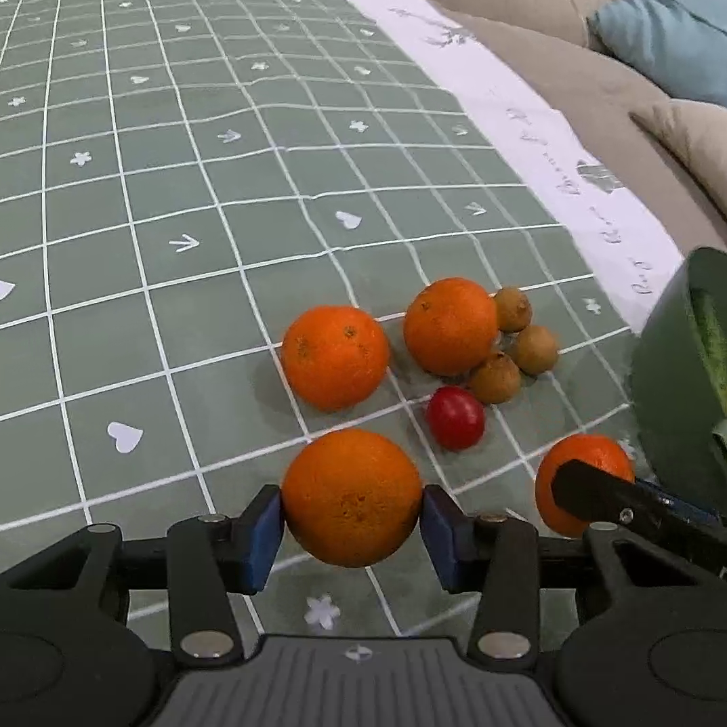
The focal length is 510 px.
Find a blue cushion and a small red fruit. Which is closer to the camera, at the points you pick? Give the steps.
Blue cushion: pixel (691, 33), depth ≈ 65.6 cm
Small red fruit: pixel (454, 412), depth ≈ 22.0 cm
Compare the depths: 22.0 < 65.6
Closer: small red fruit
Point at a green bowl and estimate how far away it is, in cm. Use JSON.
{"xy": [691, 440], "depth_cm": 21.1}
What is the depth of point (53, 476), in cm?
17.5
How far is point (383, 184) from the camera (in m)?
0.315
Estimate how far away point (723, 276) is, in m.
0.284
